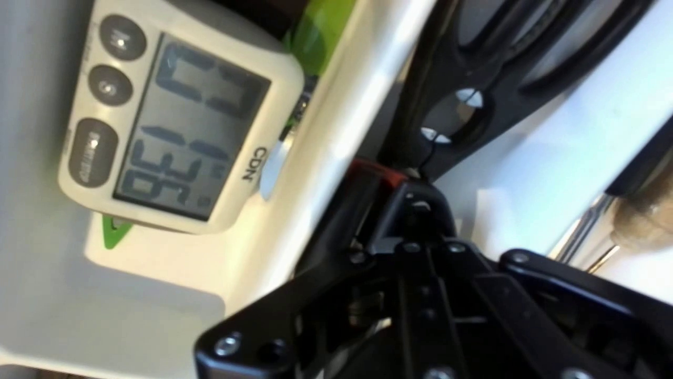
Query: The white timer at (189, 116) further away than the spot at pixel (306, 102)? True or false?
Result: False.
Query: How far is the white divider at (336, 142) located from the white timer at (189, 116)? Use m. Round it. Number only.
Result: 0.05
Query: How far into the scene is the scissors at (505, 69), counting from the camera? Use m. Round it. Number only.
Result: 0.14
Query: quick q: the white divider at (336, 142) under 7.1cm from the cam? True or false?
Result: False.
